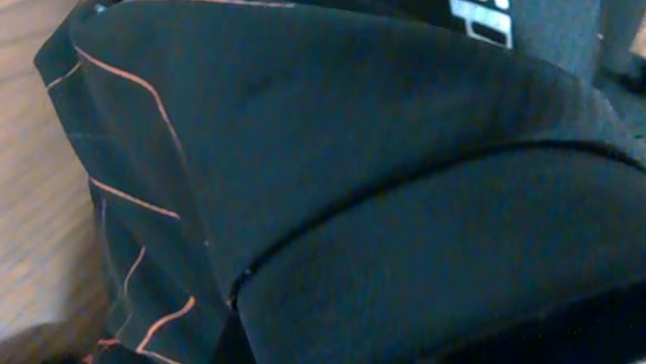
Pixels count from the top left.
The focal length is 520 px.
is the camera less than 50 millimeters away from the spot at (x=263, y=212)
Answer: No
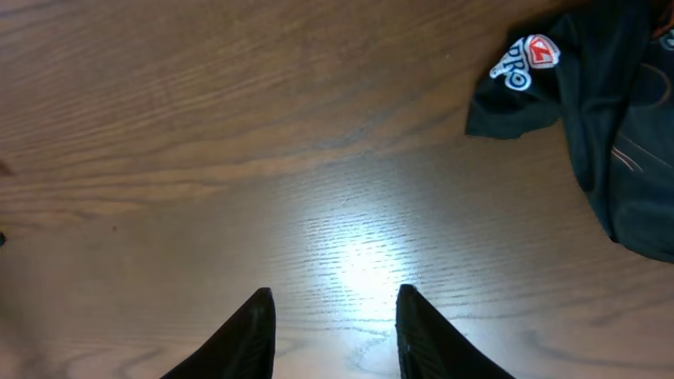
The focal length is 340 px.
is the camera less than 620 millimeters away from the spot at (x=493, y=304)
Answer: Yes
